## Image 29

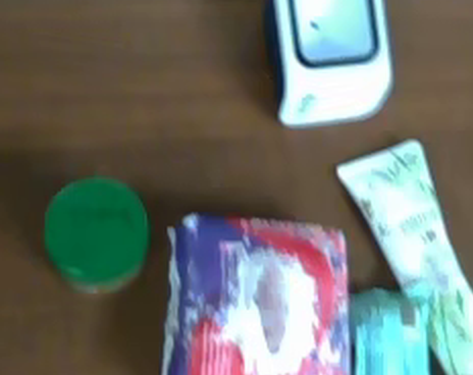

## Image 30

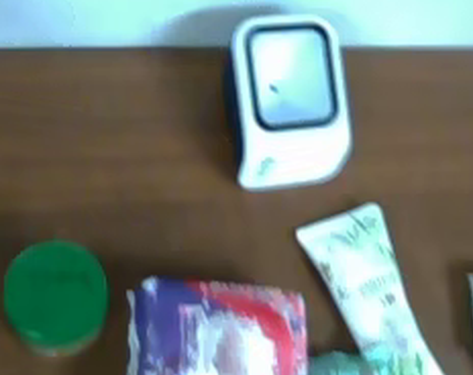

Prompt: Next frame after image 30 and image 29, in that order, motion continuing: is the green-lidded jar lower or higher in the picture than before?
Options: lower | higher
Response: higher

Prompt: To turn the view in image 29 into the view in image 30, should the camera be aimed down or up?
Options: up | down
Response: up

